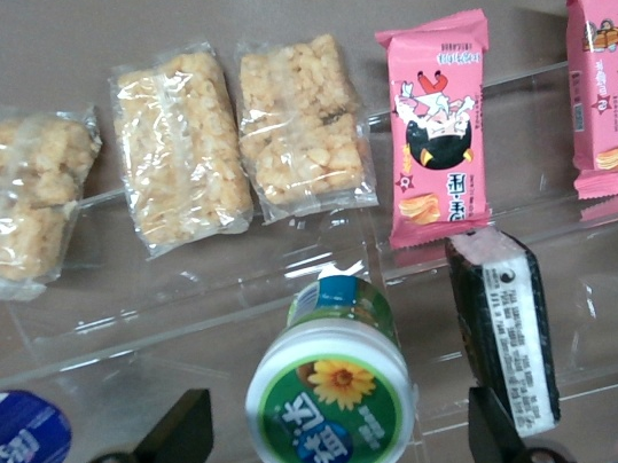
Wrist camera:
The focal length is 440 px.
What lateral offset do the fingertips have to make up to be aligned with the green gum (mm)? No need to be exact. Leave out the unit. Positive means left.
3
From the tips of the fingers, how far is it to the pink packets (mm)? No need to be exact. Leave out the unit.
142
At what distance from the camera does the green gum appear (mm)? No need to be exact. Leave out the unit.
137
